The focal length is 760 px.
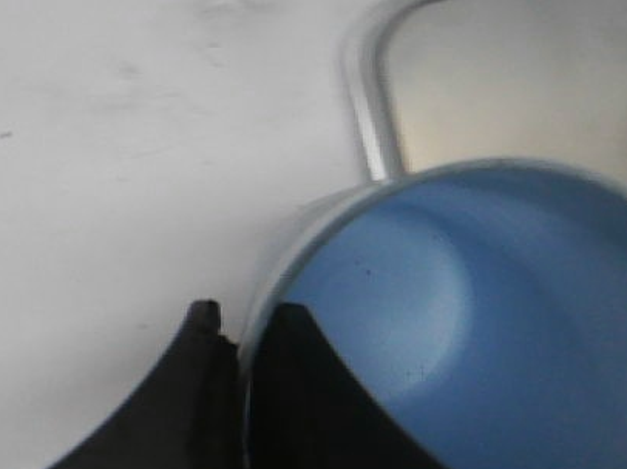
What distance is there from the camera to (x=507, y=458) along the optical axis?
0.172 meters

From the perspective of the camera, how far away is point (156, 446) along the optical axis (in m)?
0.078

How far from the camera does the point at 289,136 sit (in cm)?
27.2

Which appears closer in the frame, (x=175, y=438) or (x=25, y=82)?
(x=175, y=438)

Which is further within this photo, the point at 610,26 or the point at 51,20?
the point at 51,20

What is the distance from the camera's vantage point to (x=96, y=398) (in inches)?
10.32

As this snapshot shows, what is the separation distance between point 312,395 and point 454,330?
0.107 meters

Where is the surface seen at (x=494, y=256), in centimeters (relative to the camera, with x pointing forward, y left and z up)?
(18.6, -4.3, -0.5)

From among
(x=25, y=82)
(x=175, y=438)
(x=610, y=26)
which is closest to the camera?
(x=175, y=438)

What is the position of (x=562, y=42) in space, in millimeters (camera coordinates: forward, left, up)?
(241, -77, 60)

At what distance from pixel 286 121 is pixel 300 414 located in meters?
0.193

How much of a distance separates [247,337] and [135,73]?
0.571ft

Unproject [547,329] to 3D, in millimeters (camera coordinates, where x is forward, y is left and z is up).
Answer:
(177, -52, -21)

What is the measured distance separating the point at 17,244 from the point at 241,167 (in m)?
0.084

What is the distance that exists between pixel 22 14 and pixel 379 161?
0.140m

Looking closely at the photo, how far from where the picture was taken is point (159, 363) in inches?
4.03

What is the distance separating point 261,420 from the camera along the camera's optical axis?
0.343 feet

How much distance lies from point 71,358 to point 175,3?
0.435 feet

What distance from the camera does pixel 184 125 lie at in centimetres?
26.9

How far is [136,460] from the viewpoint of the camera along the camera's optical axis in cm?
7.5

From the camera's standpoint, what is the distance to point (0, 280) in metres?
0.261

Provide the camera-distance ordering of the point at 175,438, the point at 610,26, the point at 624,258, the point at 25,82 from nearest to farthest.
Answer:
the point at 175,438
the point at 624,258
the point at 610,26
the point at 25,82

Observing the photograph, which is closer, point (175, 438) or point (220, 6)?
point (175, 438)
